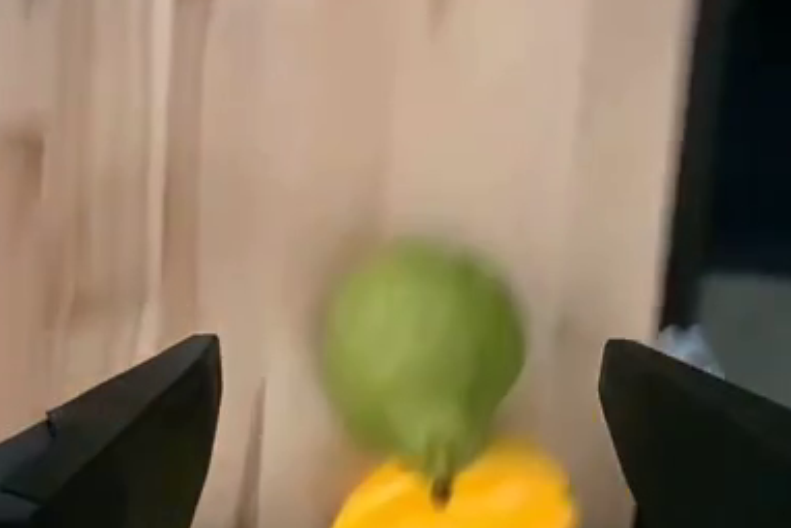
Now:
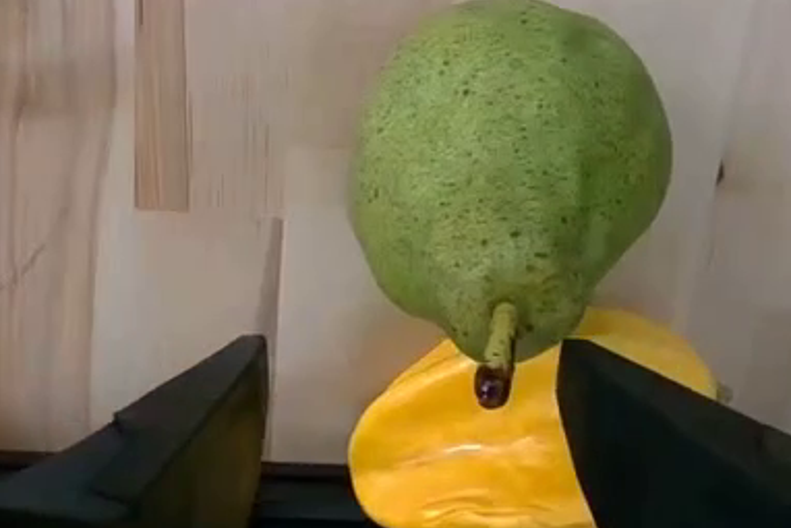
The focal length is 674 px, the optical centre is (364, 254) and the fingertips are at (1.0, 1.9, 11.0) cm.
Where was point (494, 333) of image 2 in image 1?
[438, 460]
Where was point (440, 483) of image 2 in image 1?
out of view
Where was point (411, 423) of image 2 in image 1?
out of view
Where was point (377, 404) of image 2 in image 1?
[344, 517]
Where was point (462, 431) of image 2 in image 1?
out of view
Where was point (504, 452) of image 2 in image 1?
out of view
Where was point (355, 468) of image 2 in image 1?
out of view
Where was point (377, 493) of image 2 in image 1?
out of view
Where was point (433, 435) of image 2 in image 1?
out of view
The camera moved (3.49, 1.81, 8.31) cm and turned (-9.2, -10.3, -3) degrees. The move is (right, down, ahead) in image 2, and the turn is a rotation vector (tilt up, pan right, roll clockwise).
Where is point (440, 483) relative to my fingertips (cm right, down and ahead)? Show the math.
Same point in image 1: out of view, so can't triangulate
Depth by eye: about 19.3 cm
Right of the camera = (x - centre x) * depth / focal length = (440 - 364) * 19.3 / 674 = 2.2 cm
Down from the camera = (y - centre y) * depth / focal length = (483 - 254) * 19.3 / 674 = 6.6 cm
Offset = (right, down, depth) - fingertips = (2.2, 6.6, 19.3) - (1.0, 1.9, 11.0) = (1.2, 4.7, 8.3) cm
Would the fingertips close on that exact spot? no
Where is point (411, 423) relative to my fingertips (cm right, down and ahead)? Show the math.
Same point in image 1: out of view, so can't triangulate
Depth by eye: about 19.6 cm
Right of the camera = (x - centre x) * depth / focal length = (411 - 364) * 19.6 / 674 = 1.4 cm
Down from the camera = (y - centre y) * depth / focal length = (423 - 254) * 19.6 / 674 = 4.9 cm
Offset = (right, down, depth) - fingertips = (1.4, 4.9, 19.6) - (1.0, 1.9, 11.0) = (0.4, 3.0, 8.6) cm
Would the fingertips close on that exact spot? no
